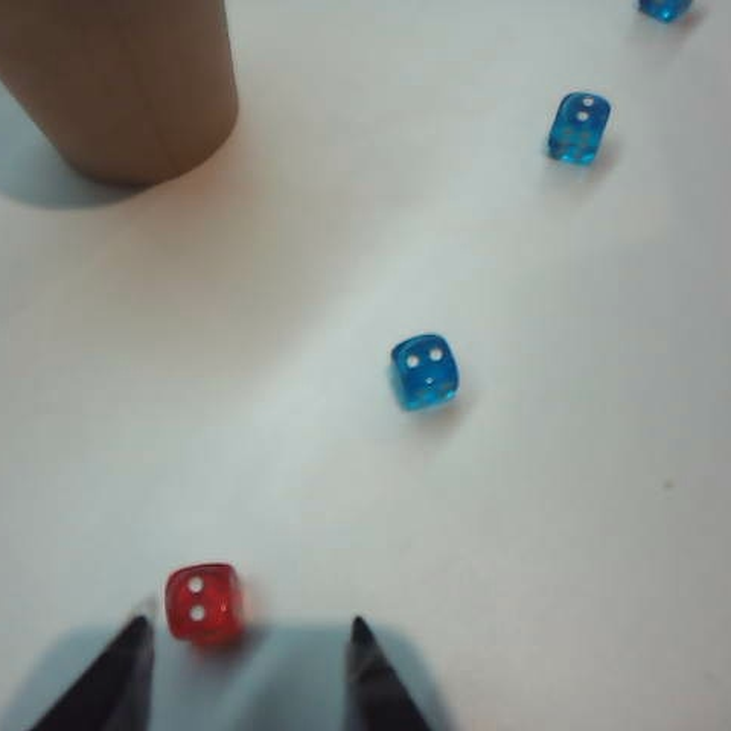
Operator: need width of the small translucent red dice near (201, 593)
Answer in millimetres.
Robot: 13mm
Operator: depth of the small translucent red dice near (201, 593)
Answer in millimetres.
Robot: 121mm
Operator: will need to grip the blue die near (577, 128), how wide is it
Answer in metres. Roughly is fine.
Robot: 0.01m
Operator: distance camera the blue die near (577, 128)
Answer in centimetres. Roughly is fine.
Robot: 16cm
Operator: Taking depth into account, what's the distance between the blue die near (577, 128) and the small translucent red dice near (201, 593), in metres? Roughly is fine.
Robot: 0.13m
